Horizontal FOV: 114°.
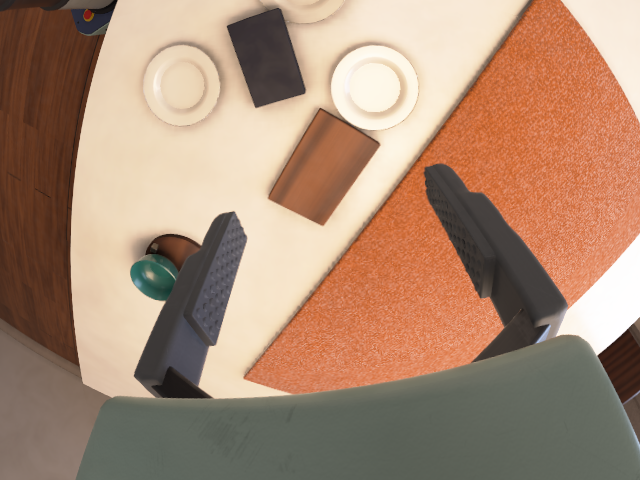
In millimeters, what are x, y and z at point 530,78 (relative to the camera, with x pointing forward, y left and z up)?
(361, -309, 237)

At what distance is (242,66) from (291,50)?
6.6 cm

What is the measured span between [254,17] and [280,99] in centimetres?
11.5

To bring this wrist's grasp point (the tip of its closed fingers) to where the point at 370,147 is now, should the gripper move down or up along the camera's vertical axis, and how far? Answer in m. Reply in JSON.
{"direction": "up", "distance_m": 0.115}

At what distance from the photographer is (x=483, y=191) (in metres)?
0.472

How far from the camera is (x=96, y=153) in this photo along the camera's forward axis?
17.51 inches

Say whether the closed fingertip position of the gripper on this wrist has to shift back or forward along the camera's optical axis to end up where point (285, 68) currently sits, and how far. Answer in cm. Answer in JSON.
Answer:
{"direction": "forward", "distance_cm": 23.1}

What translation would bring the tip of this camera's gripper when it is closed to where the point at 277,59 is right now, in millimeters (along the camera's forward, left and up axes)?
(224, 58, 211)

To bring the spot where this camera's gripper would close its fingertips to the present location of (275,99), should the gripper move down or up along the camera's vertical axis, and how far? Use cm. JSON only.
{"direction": "up", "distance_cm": 16.8}

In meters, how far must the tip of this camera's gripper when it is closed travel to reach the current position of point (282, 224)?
0.400

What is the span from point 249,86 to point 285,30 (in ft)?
0.286

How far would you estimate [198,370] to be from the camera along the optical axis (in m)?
0.087

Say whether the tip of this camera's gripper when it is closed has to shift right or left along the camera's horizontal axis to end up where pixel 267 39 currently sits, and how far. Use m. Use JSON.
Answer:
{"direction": "left", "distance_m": 0.069}

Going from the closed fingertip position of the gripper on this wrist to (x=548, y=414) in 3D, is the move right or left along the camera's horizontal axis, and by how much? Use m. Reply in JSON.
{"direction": "right", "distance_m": 0.023}

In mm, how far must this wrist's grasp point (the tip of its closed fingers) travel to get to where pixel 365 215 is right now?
391

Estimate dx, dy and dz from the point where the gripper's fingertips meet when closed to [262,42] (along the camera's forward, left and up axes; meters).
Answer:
(0.210, 0.076, 0.230)

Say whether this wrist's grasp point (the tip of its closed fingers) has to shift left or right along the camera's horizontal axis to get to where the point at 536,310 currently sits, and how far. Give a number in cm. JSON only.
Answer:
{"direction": "right", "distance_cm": 4.1}

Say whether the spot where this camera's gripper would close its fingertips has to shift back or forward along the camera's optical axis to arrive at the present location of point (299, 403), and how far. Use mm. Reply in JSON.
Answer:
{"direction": "back", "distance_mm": 93}

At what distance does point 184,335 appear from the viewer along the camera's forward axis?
0.085m

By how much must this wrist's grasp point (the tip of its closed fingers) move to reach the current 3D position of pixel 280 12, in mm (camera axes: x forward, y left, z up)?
(188, 52, 261)
